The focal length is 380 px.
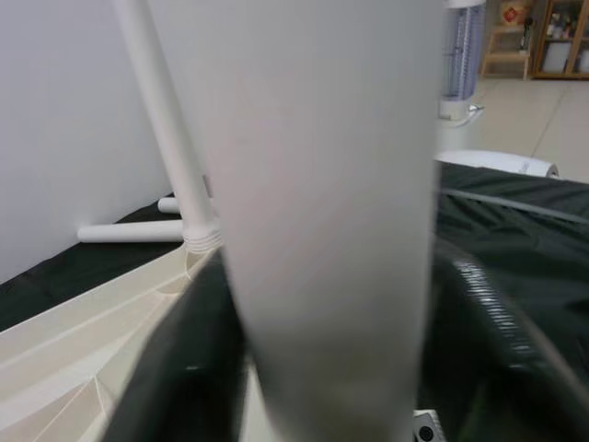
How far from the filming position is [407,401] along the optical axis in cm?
6.9

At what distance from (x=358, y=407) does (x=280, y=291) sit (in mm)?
26

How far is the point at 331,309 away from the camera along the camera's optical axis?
57 mm

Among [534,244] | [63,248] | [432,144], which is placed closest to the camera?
[432,144]

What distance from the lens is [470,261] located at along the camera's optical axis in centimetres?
6.9

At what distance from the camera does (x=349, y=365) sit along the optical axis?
61 millimetres

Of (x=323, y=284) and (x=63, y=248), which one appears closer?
(x=323, y=284)

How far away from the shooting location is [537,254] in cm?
40.0

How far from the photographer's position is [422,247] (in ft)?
0.189

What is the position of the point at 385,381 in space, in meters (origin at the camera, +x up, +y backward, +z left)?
(-0.027, -0.064, -0.014)

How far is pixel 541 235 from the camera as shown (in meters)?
0.426

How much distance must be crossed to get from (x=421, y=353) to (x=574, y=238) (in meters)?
0.450

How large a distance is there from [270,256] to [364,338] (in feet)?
0.065

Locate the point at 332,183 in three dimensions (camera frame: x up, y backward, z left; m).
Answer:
(0.005, -0.053, -0.004)

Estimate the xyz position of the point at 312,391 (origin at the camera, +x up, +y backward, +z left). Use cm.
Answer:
(-2.9, -6.5, -0.2)

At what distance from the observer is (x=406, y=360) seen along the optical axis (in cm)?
6.4

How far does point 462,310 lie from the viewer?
61 mm

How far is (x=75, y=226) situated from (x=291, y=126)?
632 millimetres

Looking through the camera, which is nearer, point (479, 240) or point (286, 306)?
point (286, 306)

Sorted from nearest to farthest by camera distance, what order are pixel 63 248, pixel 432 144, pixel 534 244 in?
1. pixel 432 144
2. pixel 534 244
3. pixel 63 248

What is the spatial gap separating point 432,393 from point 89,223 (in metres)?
0.639

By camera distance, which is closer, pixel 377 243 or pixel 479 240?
pixel 377 243
